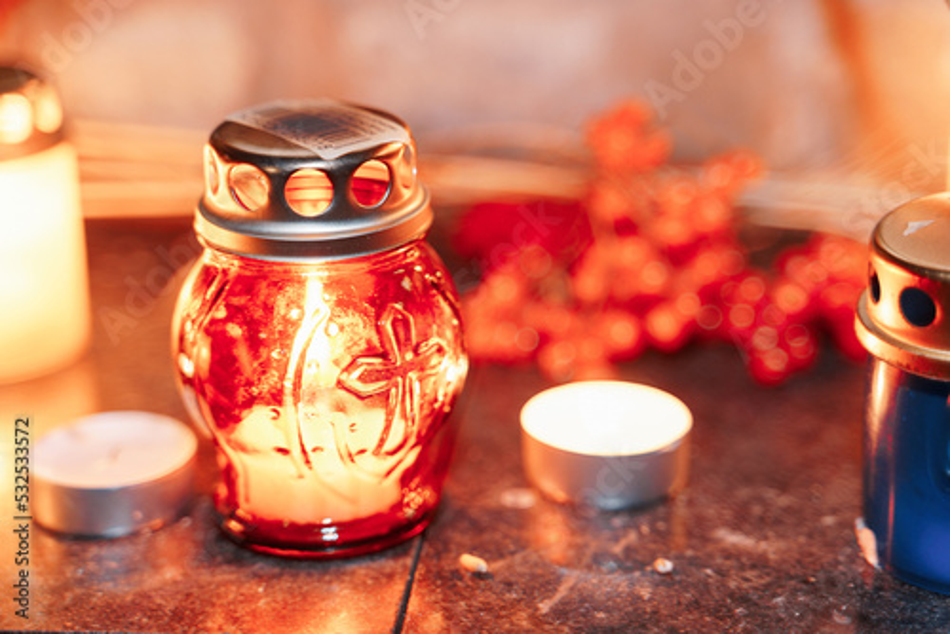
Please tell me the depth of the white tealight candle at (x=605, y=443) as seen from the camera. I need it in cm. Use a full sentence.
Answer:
The camera is separated from the white tealight candle at (x=605, y=443) by 46.4 cm.
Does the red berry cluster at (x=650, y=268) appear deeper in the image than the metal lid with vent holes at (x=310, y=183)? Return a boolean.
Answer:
True
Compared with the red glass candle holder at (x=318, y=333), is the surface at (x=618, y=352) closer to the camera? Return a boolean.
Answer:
False
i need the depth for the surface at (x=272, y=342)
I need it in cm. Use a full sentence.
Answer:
The depth of the surface at (x=272, y=342) is 41.3 cm.
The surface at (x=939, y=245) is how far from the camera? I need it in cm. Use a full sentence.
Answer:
The distance between the lens and the surface at (x=939, y=245) is 39.2 cm.
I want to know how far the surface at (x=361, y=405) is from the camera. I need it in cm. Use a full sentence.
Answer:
The z-distance from the camera to the surface at (x=361, y=405) is 41.4 cm.
